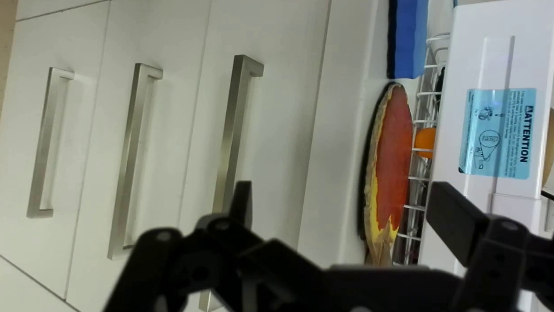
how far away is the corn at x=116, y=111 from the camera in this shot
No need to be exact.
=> no corn in view
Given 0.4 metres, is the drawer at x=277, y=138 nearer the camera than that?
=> yes
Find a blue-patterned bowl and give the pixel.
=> blue-patterned bowl not visible
